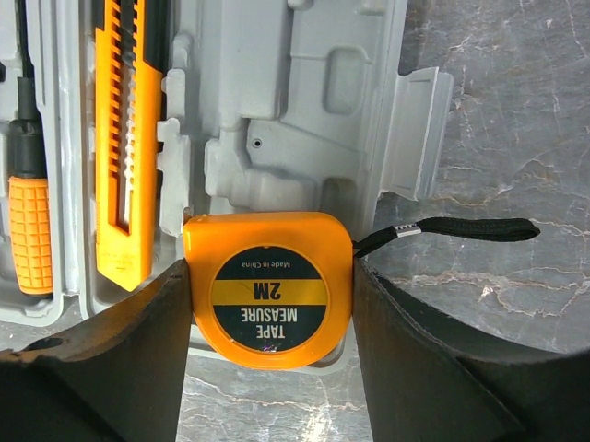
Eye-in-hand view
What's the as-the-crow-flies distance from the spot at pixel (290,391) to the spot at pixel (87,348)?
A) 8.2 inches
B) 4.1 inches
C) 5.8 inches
C
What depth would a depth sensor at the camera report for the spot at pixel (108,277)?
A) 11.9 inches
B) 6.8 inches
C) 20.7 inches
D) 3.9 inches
B
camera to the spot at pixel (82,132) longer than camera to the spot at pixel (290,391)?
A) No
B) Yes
A
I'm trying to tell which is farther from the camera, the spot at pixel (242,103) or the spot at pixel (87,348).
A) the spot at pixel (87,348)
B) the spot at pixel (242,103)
B
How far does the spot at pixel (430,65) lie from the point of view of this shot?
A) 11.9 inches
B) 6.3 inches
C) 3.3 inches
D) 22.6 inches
B
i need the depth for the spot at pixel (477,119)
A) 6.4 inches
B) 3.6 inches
A
